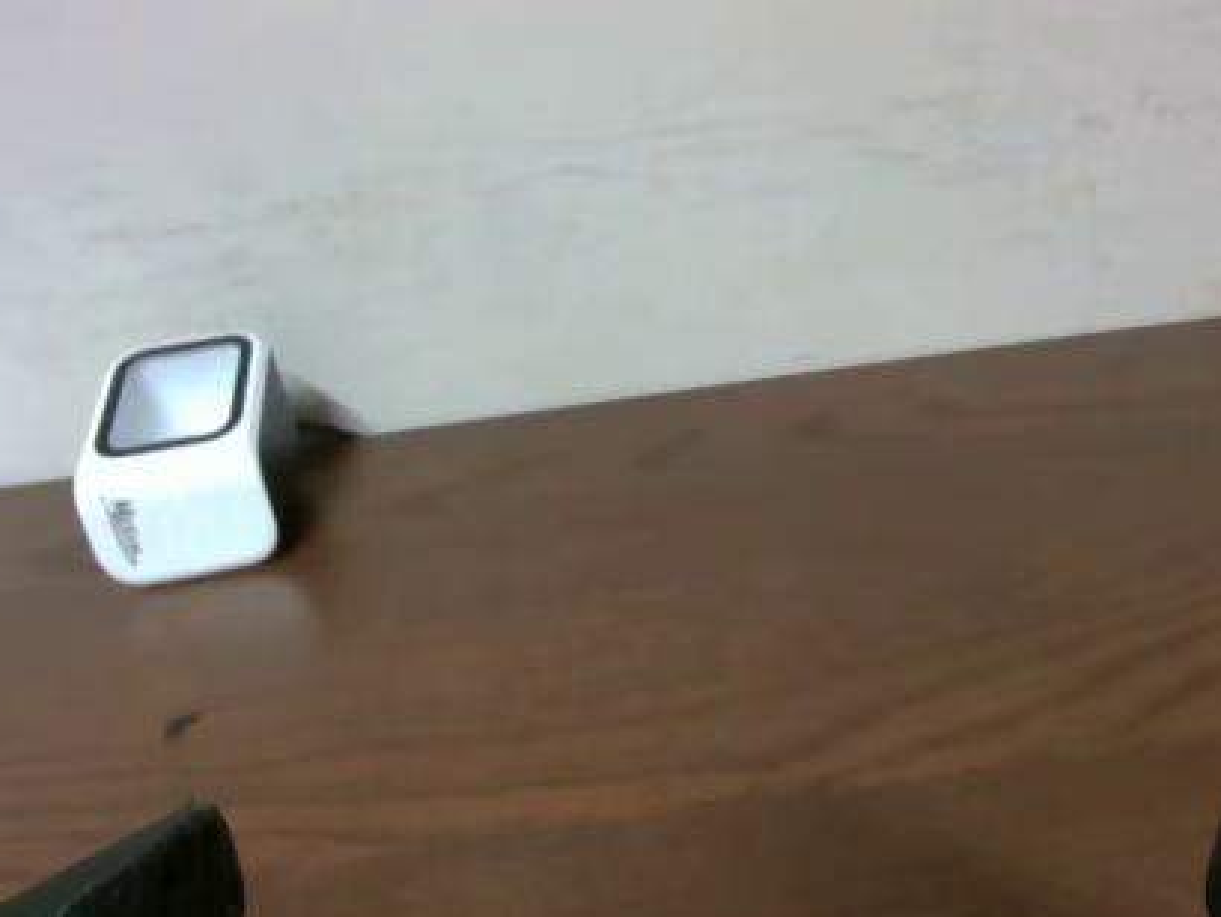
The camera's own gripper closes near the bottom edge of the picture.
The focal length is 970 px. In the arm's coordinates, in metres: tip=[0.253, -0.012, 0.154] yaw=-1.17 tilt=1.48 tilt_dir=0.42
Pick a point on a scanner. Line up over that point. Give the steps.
Scanner: at (183, 459)
Going straight down, the gripper lands: below the image
Offset right in the image: about -0.267 m
Offset up in the image: about 0.348 m
Image right, in the arm's axes = (cos(yaw), sin(yaw)) = (cos(-1.17), sin(-1.17)) = (0.390, -0.921)
Image up, in the arm's axes = (-sin(yaw), cos(yaw)) = (0.921, 0.390)
Move = offset right * image right + offset up * image up = -0.267 * (0.390, -0.921) + 0.348 * (0.921, 0.390) = (0.216, 0.382) m
Goal = tip + move = (0.253, -0.012) + (0.216, 0.382) = (0.469, 0.370) m
Distance to move = sqrt(0.216^2 + 0.382^2) = 0.439 m
Already lined up (within 0.02 m)? 0.439 >= 0.02, so no
